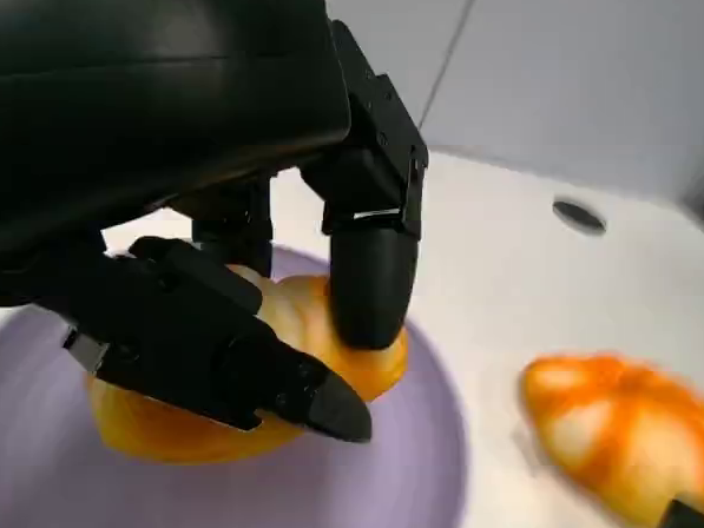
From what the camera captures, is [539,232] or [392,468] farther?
[539,232]

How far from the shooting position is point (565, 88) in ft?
1.274

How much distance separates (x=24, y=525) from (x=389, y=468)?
13.2 cm

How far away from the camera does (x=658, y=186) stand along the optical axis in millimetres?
452

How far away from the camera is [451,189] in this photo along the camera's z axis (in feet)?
1.296

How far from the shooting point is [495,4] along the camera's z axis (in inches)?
13.61

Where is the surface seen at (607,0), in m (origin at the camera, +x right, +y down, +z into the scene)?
(0.191, -0.198, 0.340)

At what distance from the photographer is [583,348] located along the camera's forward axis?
280mm

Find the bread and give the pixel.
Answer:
(212,441)

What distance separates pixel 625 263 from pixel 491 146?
15.5 centimetres

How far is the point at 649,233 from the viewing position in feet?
1.339

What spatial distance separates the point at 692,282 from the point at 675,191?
5.49 inches

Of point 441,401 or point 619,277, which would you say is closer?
point 441,401

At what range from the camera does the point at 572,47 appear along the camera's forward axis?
1.196 ft

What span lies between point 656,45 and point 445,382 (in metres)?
0.334

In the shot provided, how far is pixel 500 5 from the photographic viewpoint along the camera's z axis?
0.346 metres

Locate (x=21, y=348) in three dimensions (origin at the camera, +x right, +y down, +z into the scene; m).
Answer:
(-0.136, 0.035, 0.192)

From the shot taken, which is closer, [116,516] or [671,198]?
[116,516]
